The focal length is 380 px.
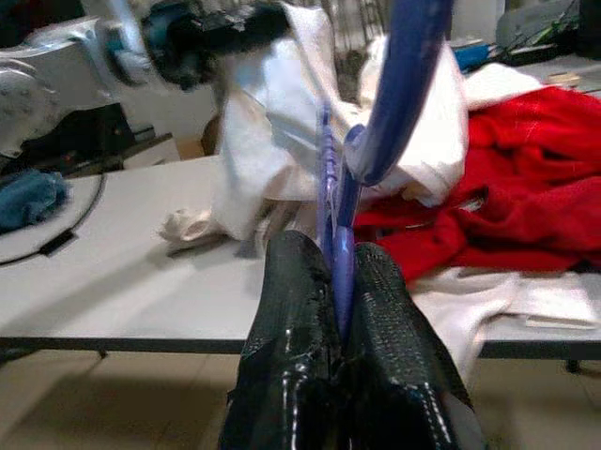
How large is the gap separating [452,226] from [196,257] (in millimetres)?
277

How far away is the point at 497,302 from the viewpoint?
0.256 m

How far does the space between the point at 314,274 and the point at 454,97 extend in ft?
1.091

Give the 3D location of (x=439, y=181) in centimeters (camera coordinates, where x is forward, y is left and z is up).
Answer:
(26.1, -9.6, 2.9)

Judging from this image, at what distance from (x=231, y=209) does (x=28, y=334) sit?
0.228m

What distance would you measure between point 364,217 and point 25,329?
1.140 ft

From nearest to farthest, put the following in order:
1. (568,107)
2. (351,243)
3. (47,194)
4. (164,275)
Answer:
(351,243)
(568,107)
(164,275)
(47,194)

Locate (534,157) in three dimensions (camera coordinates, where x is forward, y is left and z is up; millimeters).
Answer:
(314, -196, 55)

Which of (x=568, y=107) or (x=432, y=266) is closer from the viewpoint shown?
(x=432, y=266)

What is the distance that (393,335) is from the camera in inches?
2.40

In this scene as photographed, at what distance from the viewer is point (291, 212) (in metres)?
0.366

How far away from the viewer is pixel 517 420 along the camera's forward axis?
893mm

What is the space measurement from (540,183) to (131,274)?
0.414m

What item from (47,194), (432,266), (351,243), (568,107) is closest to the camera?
(351,243)

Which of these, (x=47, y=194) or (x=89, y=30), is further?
(x=47, y=194)

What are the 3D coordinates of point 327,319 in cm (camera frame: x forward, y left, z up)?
(6.5, -0.5, -1.6)

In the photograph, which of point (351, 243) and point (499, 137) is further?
point (499, 137)

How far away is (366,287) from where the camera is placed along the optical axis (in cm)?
7.1

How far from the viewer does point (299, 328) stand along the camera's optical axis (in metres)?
0.061

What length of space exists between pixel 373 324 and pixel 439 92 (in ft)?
1.115

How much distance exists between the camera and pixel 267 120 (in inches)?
12.38

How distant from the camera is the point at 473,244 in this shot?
0.870 ft

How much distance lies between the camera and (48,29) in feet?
0.977
